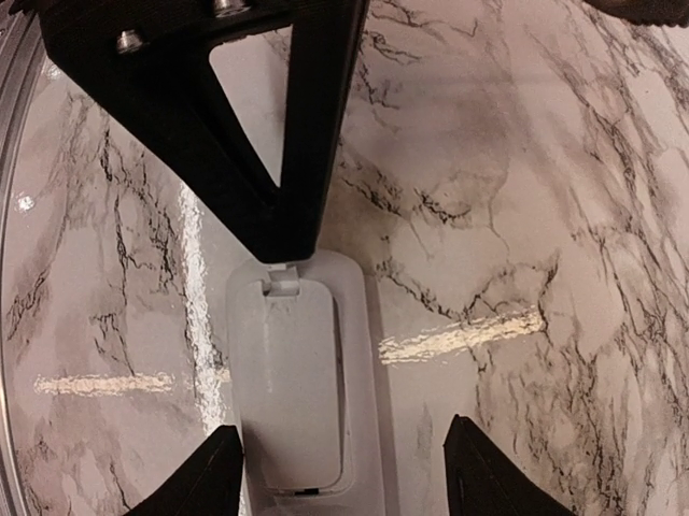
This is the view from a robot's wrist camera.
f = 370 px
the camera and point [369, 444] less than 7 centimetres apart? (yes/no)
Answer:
No
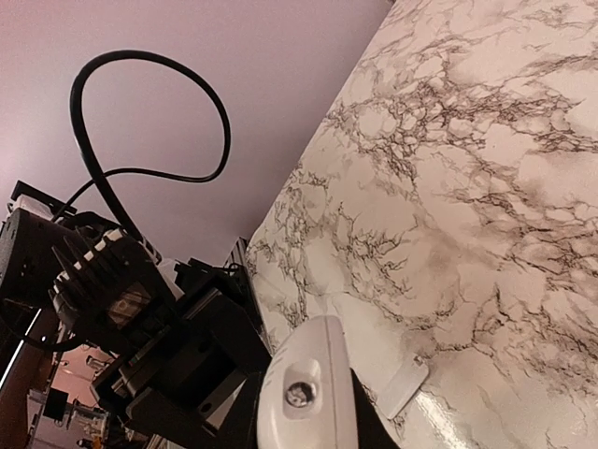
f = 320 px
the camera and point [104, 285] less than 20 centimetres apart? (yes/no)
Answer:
Yes
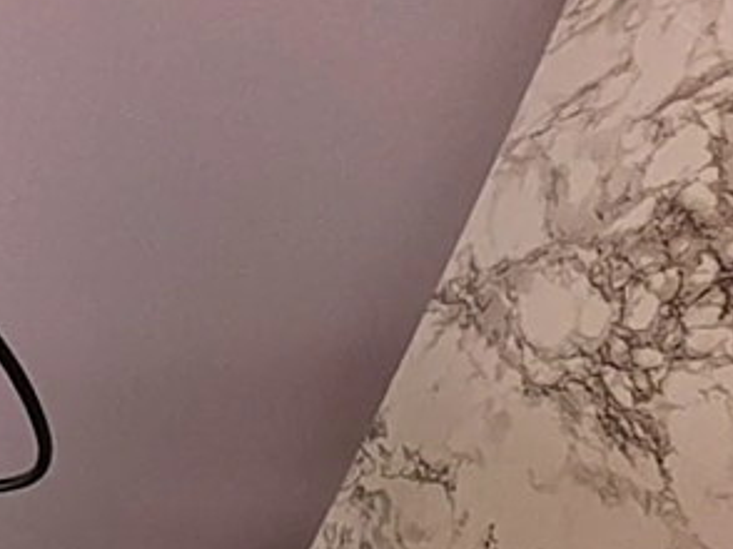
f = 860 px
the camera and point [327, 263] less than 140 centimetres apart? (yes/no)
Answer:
Yes
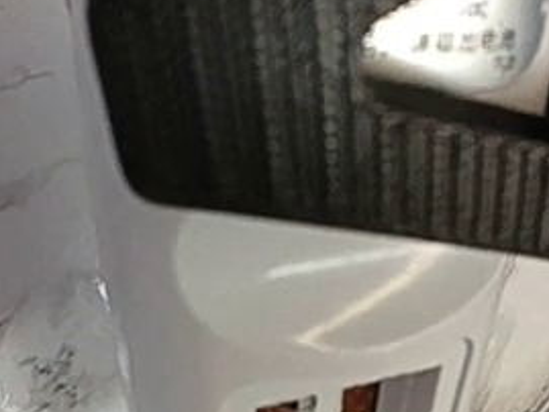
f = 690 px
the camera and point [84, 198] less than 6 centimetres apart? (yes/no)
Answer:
No
